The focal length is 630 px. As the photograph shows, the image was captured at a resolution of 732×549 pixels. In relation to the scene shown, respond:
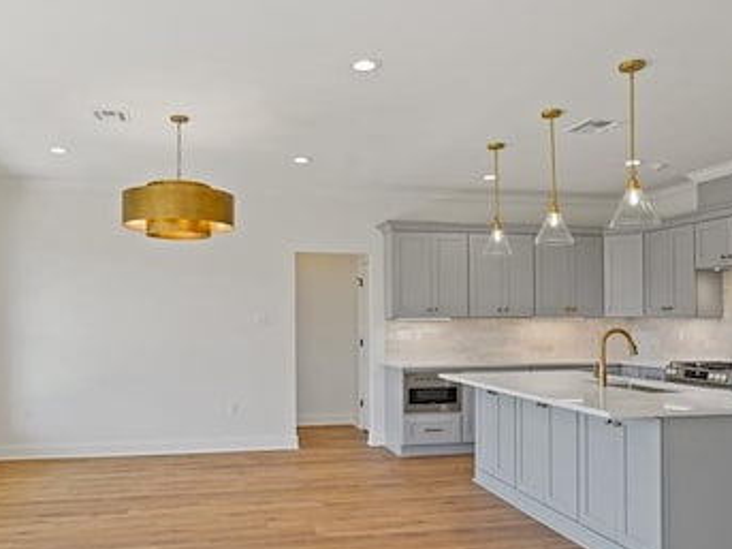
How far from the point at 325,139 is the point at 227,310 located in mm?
2397

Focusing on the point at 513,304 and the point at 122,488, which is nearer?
the point at 122,488

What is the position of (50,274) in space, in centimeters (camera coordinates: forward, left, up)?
(605, 313, 0)

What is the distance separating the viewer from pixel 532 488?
436cm

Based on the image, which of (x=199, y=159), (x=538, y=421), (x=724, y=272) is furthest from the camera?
(x=724, y=272)

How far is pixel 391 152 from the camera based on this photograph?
5.35 m

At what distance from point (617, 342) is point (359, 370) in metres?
3.01

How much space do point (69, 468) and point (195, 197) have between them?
3.36 meters

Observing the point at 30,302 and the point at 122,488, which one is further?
the point at 30,302

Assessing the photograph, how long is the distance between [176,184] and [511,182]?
4.01 m

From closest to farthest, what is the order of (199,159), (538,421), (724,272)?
(538,421), (199,159), (724,272)

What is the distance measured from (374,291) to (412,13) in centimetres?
422

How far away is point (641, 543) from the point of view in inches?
131

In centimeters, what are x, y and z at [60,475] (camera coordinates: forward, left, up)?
(525, 267, -175)

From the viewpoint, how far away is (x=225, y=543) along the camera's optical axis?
3.70m

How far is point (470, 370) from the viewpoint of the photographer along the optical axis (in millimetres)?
6471

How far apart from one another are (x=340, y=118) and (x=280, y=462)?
329cm

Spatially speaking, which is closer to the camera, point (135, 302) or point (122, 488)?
point (122, 488)

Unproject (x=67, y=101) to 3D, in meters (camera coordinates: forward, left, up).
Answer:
(3.90, 1.88, 1.08)

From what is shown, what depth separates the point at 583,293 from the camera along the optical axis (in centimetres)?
712

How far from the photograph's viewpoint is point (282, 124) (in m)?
4.46

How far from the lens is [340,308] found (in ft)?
27.7

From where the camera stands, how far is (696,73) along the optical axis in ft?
12.3
